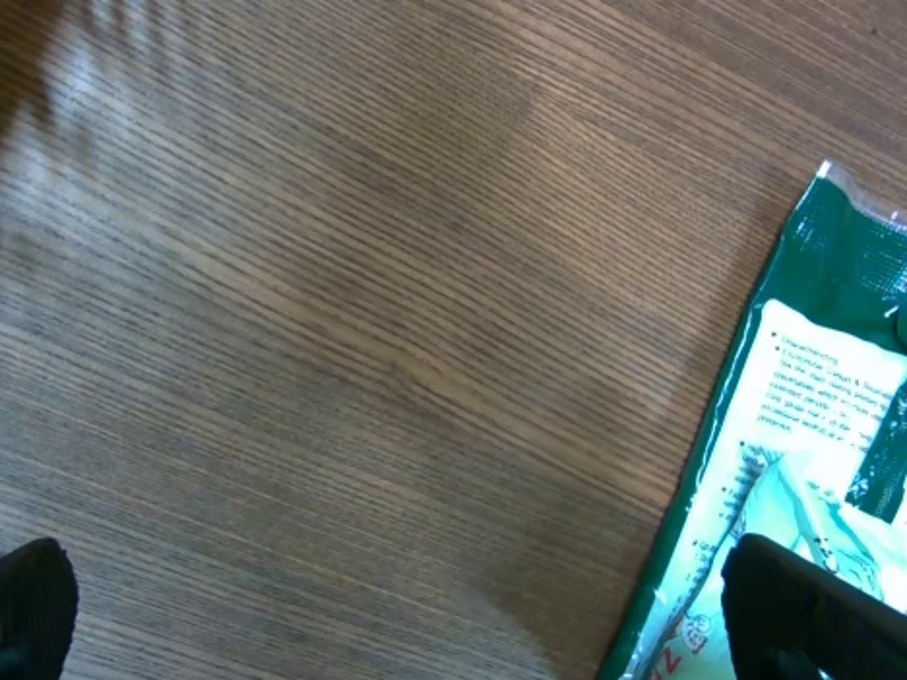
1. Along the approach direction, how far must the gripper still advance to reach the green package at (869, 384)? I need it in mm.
About 107 mm.
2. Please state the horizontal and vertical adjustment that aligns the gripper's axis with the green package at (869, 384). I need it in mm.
Right 152 mm, down 27 mm.
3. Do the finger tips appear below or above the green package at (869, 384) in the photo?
Below.
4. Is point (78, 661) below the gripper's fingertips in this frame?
Yes.
